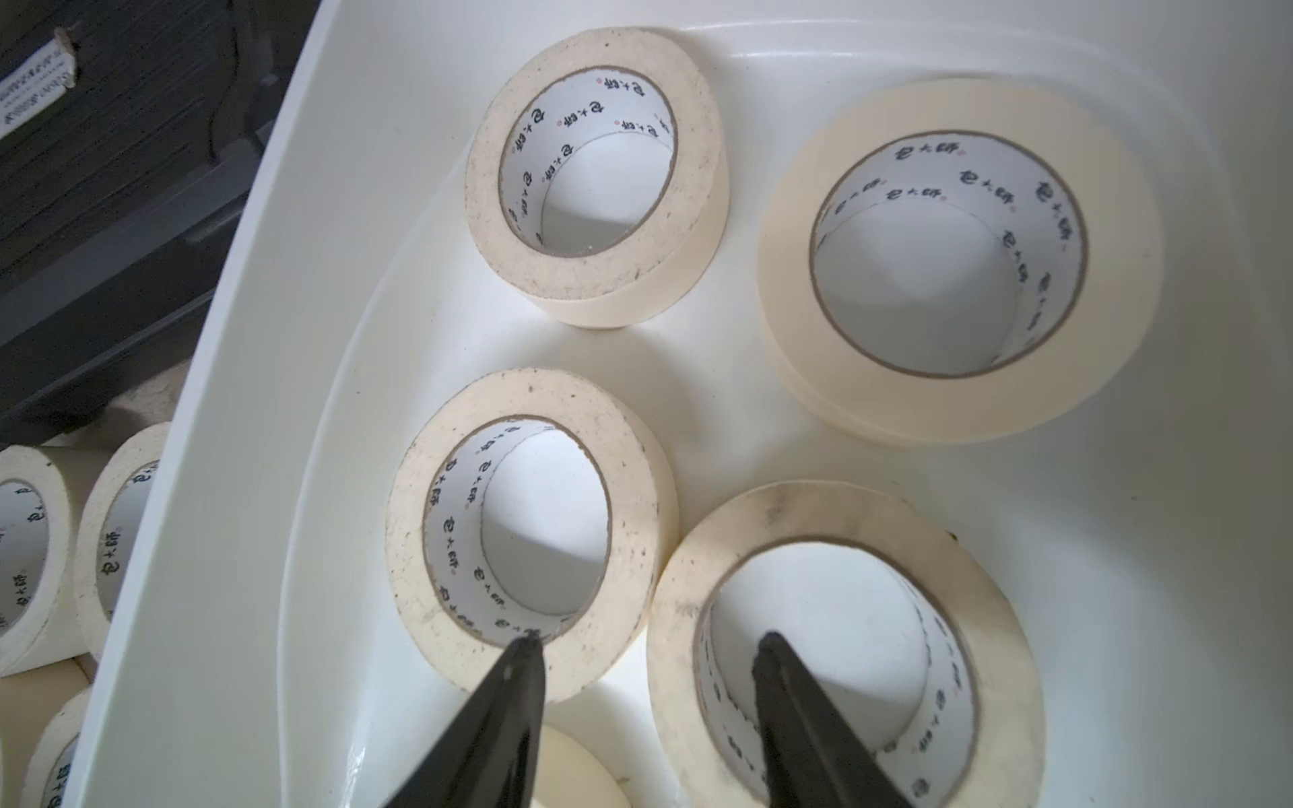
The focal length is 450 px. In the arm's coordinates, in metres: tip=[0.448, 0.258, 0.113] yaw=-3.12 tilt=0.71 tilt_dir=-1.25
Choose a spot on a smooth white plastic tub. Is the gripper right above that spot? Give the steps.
Smooth white plastic tub: at (271, 694)
Spot straight below the gripper: (690, 604)
Offset right in the image ≈ -0.175 m
Offset up in the image ≈ -0.043 m
Image right, in the arm's axes = (cos(yaw), sin(yaw)) = (cos(-3.12), sin(-3.12)) = (-1.000, -0.022)
Image up, in the arm's axes = (-sin(yaw), cos(yaw)) = (0.022, -1.000)
Move = offset right × image right + offset up × image up = -0.175 × (-1.000, -0.022) + (-0.043) × (0.022, -1.000) = (0.174, 0.047) m
New position = tip + move = (0.448, 0.258) + (0.174, 0.047) = (0.622, 0.305) m
Length of the move = √(0.174² + 0.047²) = 0.180 m
Lined up (within 0.02 m)? 0.180 ≥ 0.02, so no
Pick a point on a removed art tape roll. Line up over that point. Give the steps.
Removed art tape roll: at (465, 618)
Spot straight below the gripper: (690, 604)
Offset right in the image ≈ -0.089 m
Offset up in the image ≈ -0.011 m
Image right, in the arm's axes = (cos(yaw), sin(yaw)) = (cos(-3.12), sin(-3.12)) = (-1.000, -0.022)
Image up, in the arm's axes = (-sin(yaw), cos(yaw)) = (0.022, -1.000)
Move = offset right × image right + offset up × image up = -0.089 × (-1.000, -0.022) + (-0.011) × (0.022, -1.000) = (0.089, 0.013) m
New position = tip + move = (0.448, 0.258) + (0.089, 0.013) = (0.537, 0.271) m
Length of the move = √(0.089² + 0.013²) = 0.090 m
Lined up before moving (within 0.02 m)? 0.090 ≥ 0.02, so no
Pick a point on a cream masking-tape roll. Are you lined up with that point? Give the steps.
Cream masking-tape roll: at (617, 82)
Spot straight below the gripper: (690, 604)
Offset right in the image ≈ -0.030 m
Offset up in the image ≈ 0.200 m
Image right, in the arm's axes = (cos(yaw), sin(yaw)) = (cos(-3.12), sin(-3.12)) = (-1.000, -0.022)
Image up, in the arm's axes = (-sin(yaw), cos(yaw)) = (0.022, -1.000)
Move = offset right × image right + offset up × image up = -0.030 × (-1.000, -0.022) + 0.200 × (0.022, -1.000) = (0.034, -0.199) m
New position = tip + move = (0.448, 0.258) + (0.034, -0.199) = (0.482, 0.059) m
Length of the move = √(0.034² + (-0.199)²) = 0.202 m
Lined up (within 0.02 m)? 0.202 ≥ 0.02, so no
